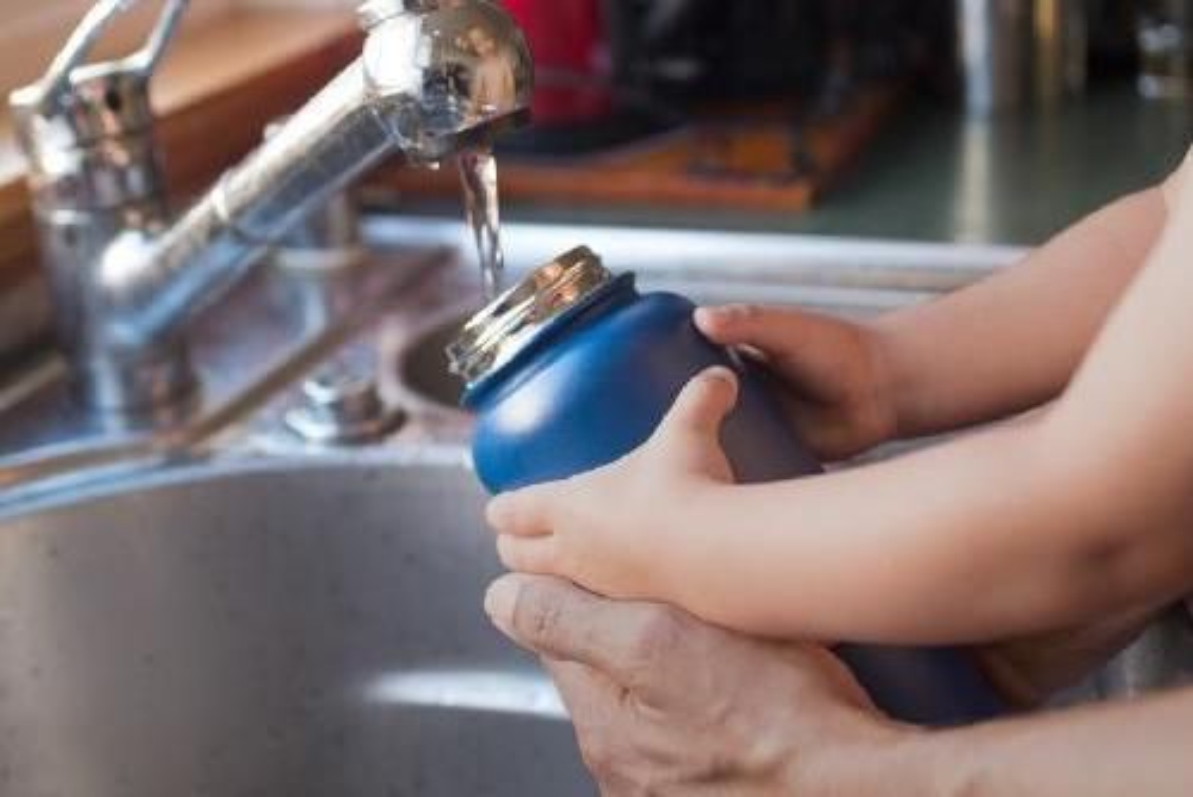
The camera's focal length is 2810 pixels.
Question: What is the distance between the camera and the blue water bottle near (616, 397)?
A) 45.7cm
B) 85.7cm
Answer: B

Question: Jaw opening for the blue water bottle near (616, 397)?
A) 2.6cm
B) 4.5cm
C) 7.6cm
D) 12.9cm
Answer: C

